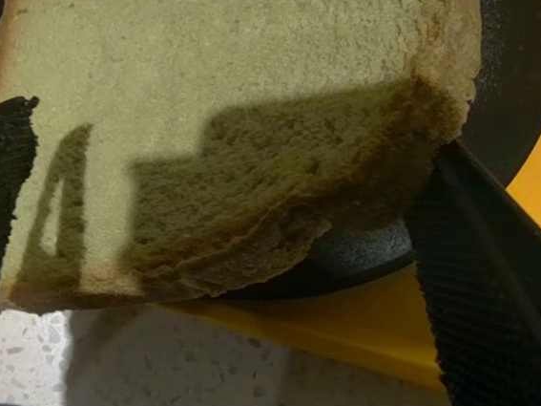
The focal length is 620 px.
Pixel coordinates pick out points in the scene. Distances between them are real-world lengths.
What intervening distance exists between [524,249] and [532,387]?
0.022 meters

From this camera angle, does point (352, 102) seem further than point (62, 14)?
No

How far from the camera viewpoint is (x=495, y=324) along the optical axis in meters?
0.093

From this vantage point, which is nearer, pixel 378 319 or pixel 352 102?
pixel 352 102

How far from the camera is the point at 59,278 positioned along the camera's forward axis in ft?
0.441

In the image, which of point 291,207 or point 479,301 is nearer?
point 479,301

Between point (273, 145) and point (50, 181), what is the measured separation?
0.056m

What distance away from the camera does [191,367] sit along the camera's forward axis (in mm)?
206

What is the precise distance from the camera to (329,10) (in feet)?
0.412

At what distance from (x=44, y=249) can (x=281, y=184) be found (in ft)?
0.195

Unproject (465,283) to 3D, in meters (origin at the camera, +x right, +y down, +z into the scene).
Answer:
(0.029, 0.012, 0.103)

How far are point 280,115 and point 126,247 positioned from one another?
43 mm

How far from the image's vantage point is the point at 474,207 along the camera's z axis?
4.15 inches

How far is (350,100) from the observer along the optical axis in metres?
0.118

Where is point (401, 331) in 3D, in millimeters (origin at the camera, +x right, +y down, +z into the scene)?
(40, 41, 211)

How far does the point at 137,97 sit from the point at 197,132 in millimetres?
19

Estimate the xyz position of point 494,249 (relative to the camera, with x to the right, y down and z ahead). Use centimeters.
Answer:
(3.2, 0.6, 9.7)

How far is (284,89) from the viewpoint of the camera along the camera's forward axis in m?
0.123

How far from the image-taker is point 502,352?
3.58 inches

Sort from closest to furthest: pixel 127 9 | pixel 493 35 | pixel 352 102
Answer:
pixel 352 102, pixel 127 9, pixel 493 35

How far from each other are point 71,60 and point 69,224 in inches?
1.62

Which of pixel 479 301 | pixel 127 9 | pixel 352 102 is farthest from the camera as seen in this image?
pixel 127 9

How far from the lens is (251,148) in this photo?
12.2 centimetres
